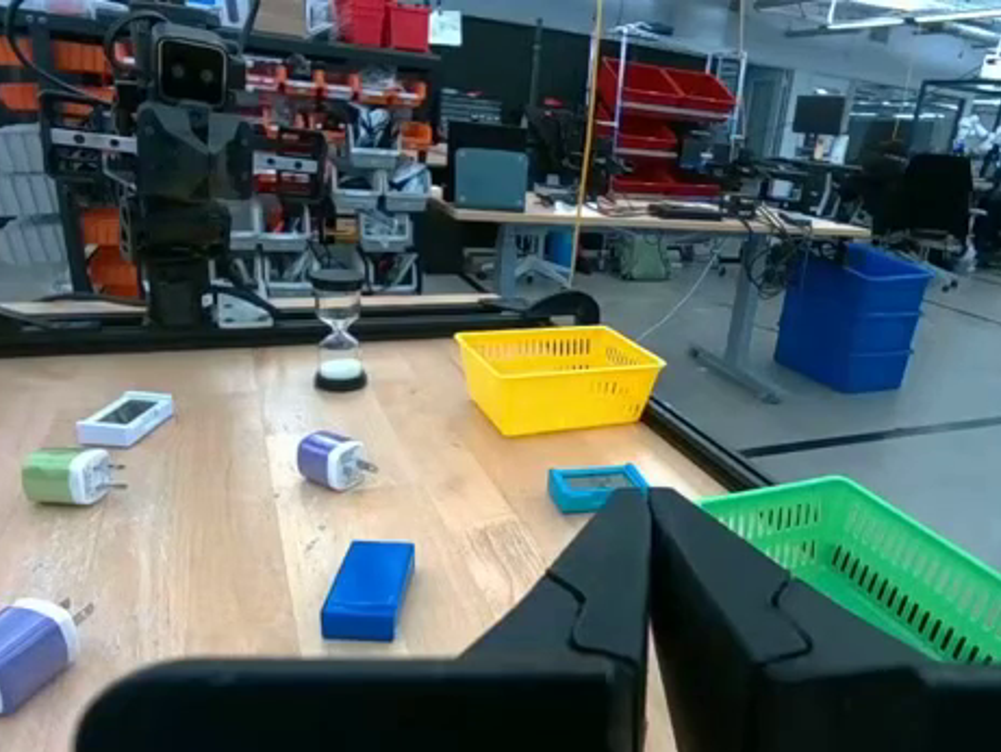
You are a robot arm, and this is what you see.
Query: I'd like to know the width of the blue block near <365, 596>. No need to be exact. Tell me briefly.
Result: Just about 36 millimetres.
